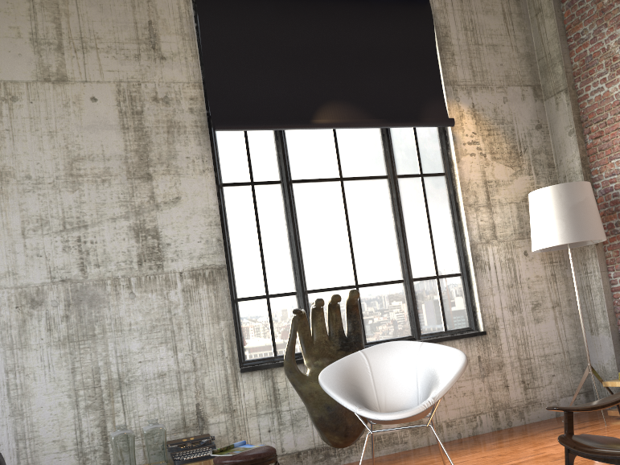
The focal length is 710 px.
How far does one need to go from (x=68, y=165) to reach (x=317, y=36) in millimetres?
2625

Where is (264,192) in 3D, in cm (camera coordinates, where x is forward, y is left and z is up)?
(656, 41, 36)

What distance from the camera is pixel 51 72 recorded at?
5.98 m

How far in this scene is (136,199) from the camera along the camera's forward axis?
6.02 meters

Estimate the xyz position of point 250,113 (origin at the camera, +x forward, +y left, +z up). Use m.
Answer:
(6.52, 0.53, 1.07)

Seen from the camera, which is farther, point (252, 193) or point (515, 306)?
point (515, 306)

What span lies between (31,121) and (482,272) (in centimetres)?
436

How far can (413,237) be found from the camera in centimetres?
702

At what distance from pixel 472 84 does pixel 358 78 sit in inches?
52.3

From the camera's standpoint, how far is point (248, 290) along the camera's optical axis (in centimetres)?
633

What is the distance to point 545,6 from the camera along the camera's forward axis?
770 cm

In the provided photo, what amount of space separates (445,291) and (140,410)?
10.3 feet

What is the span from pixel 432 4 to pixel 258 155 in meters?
2.56

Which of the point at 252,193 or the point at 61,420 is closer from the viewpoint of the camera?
the point at 61,420

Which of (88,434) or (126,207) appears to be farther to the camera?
(126,207)

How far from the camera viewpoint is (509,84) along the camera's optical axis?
766 centimetres

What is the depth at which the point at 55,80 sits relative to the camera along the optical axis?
19.6 feet

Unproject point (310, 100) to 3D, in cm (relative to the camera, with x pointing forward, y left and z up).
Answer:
(676, 0, 123)

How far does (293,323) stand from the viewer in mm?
5637

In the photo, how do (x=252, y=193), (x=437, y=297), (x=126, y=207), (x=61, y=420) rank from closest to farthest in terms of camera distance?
1. (x=61, y=420)
2. (x=126, y=207)
3. (x=252, y=193)
4. (x=437, y=297)

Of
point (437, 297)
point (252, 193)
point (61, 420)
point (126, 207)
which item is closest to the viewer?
point (61, 420)

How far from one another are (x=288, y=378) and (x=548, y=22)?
4792 millimetres

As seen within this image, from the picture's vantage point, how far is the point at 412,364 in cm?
521
